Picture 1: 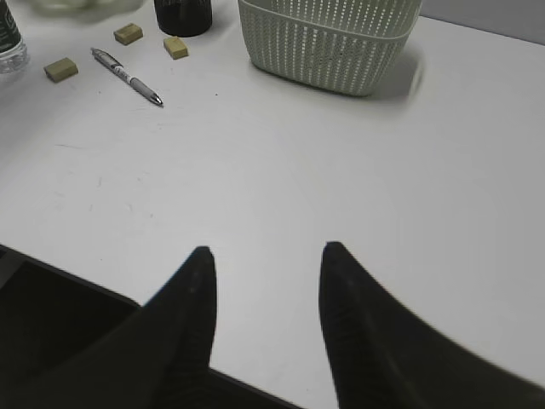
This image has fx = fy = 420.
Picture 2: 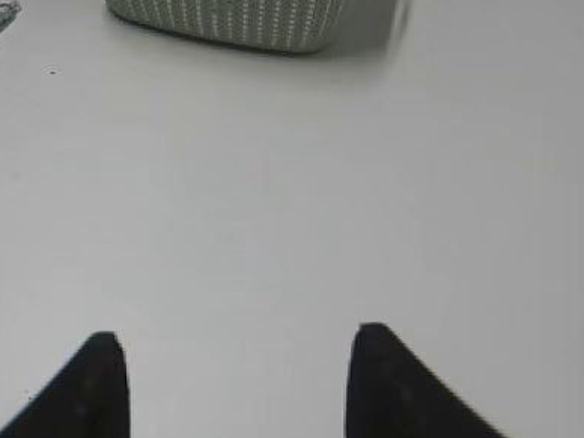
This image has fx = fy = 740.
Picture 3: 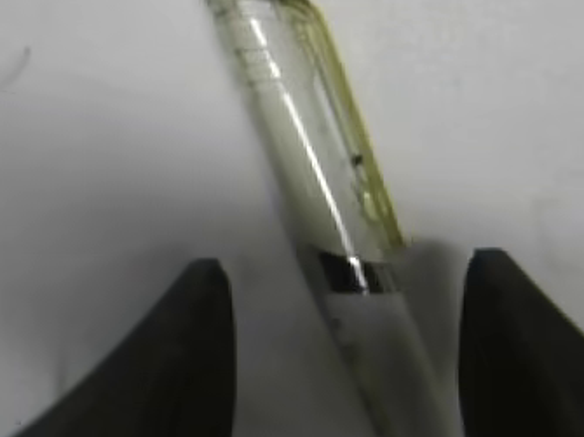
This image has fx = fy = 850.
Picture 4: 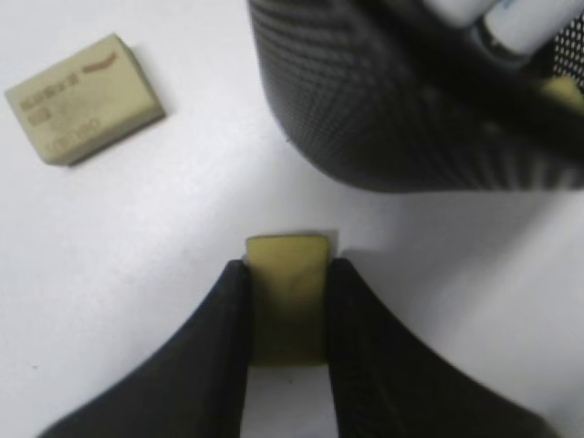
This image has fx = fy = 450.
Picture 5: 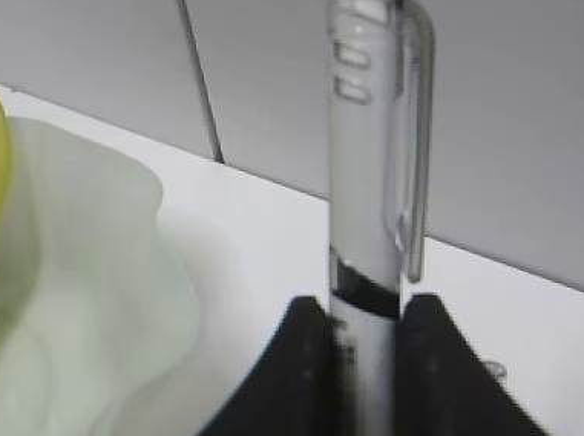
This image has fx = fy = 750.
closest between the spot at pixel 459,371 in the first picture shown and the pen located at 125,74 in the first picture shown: the spot at pixel 459,371 in the first picture shown
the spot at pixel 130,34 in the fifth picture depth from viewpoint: 13.6 in
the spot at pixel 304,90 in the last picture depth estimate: 12.0 in
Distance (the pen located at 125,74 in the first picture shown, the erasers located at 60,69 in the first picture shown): 3.0 in
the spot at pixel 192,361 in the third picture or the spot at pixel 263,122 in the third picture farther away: the spot at pixel 263,122 in the third picture
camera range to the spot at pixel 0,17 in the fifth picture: 15.5 in
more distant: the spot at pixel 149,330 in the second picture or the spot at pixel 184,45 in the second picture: the spot at pixel 184,45 in the second picture
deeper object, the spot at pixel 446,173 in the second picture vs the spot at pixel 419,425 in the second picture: the spot at pixel 446,173 in the second picture
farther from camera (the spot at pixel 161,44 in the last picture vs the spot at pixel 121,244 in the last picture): the spot at pixel 161,44 in the last picture
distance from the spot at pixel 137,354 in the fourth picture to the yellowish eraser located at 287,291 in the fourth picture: 1.8 in
